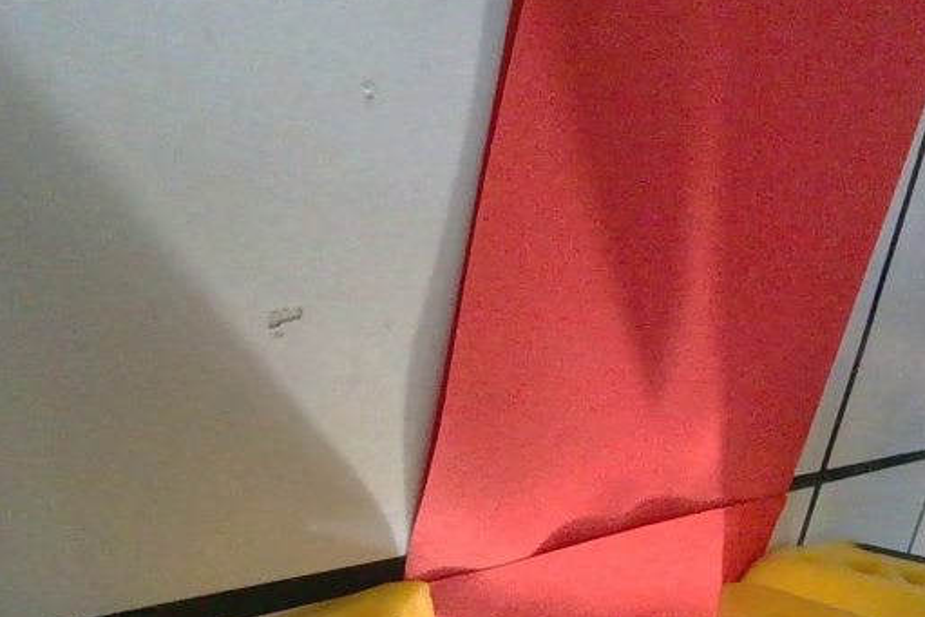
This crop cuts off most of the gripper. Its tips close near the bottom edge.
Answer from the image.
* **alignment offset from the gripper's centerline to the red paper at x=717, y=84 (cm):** 2.1 to the right / 6.1 up
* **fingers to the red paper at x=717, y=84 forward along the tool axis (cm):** 4.2
